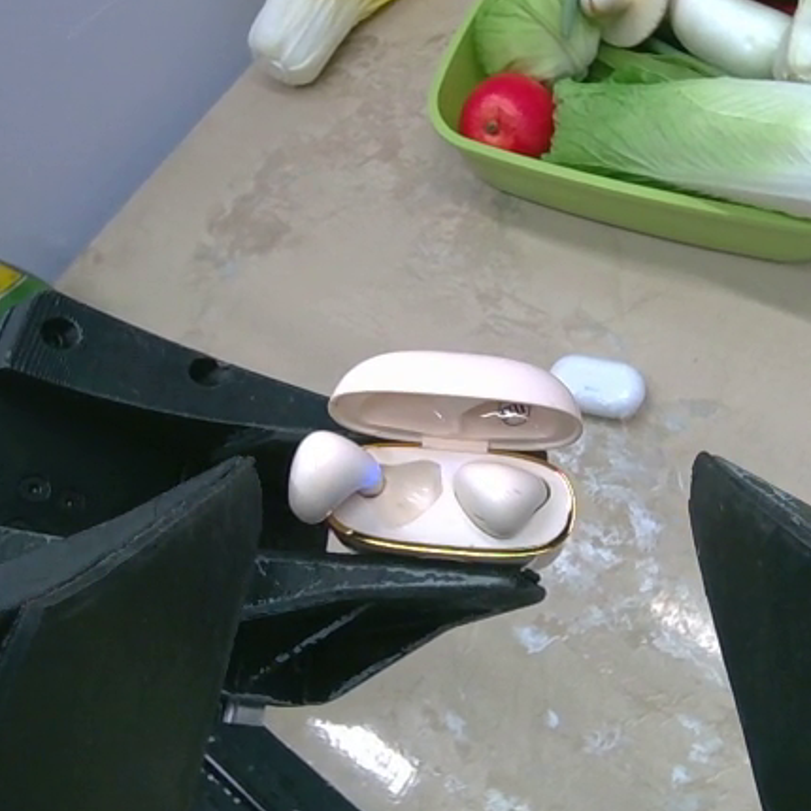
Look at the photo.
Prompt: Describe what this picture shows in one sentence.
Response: Black gripper parts surround an open pale pink earbud case on a mottled beige surface, with a green container of produce behind it.

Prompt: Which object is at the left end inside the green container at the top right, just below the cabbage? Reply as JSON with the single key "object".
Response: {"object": "red apple"}

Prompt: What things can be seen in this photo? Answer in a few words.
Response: Earbuds, open case, white rounded object, produce, green container, black gripper

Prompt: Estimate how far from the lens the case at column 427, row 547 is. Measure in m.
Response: 0.15

